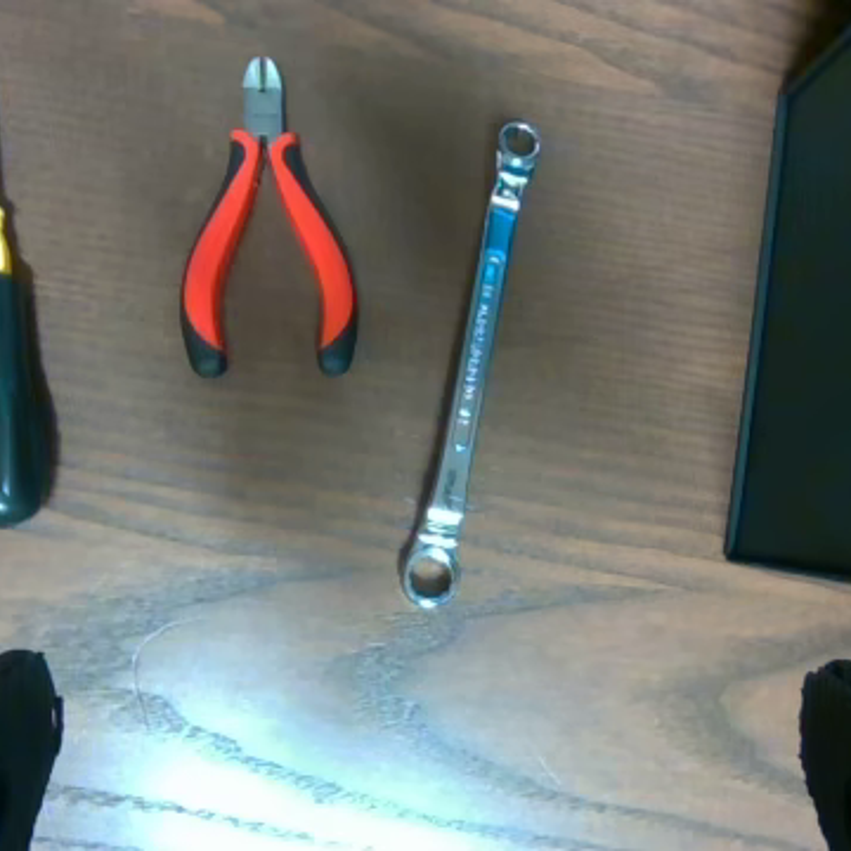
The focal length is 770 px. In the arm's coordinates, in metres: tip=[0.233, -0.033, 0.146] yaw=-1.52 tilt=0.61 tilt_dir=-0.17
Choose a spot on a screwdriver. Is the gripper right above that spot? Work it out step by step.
Screwdriver: at (5, 405)
Going straight down, the gripper lands at: (356, 596)
Offset right in the image: about -0.104 m
Offset up in the image: about 0.055 m
Image right, in the arm's axes = (cos(yaw), sin(yaw)) = (cos(-1.52), sin(-1.52)) = (0.051, -0.999)
Image up, in the arm's axes = (-sin(yaw), cos(yaw)) = (0.999, 0.051)
Move = offset right * image right + offset up * image up = -0.104 * (0.051, -0.999) + 0.055 * (0.999, 0.051) = (0.050, 0.107) m
Target = tip + move = (0.233, -0.033) + (0.050, 0.107) = (0.283, 0.074) m
Distance to move = sqrt(0.050^2 + 0.107^2) = 0.118 m
Lined up (within 0.02 m)? 0.118 >= 0.02, so no
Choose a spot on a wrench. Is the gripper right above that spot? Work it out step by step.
Wrench: at (431, 563)
Going straight down, the gripper lands at: (356, 596)
Offset right in the image: about 0.025 m
Offset up in the image: about 0.010 m
Image right, in the arm's axes = (cos(yaw), sin(yaw)) = (cos(-1.52), sin(-1.52)) = (0.051, -0.999)
Image up, in the arm's axes = (-sin(yaw), cos(yaw)) = (0.999, 0.051)
Move = offset right * image right + offset up * image up = 0.025 * (0.051, -0.999) + 0.010 * (0.999, 0.051) = (0.011, -0.024) m
Target = tip + move = (0.233, -0.033) + (0.011, -0.024) = (0.244, -0.057) m
Distance to move = sqrt(0.011^2 + (-0.024)^2) = 0.026 m
Lined up (within 0.02 m)? 0.026 >= 0.02, so no
